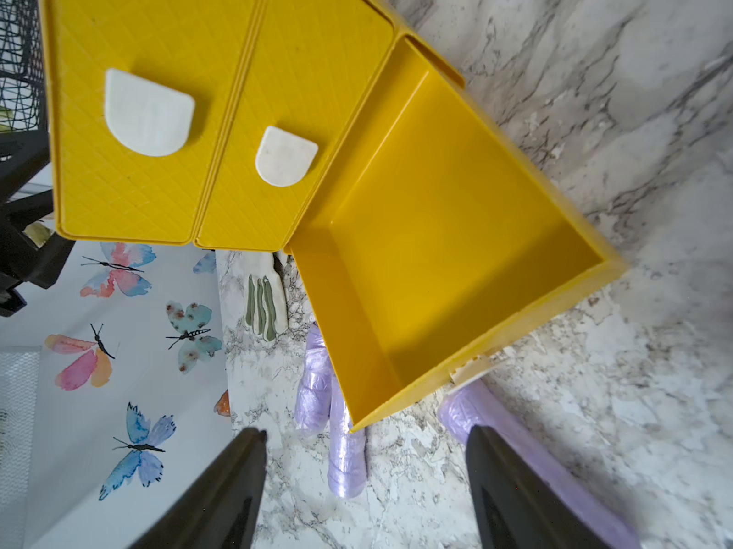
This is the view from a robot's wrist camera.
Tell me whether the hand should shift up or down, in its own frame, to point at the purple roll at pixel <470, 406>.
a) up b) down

b

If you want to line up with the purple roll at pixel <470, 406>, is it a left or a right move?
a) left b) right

b

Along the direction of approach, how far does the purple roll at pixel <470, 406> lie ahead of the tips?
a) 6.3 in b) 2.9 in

b

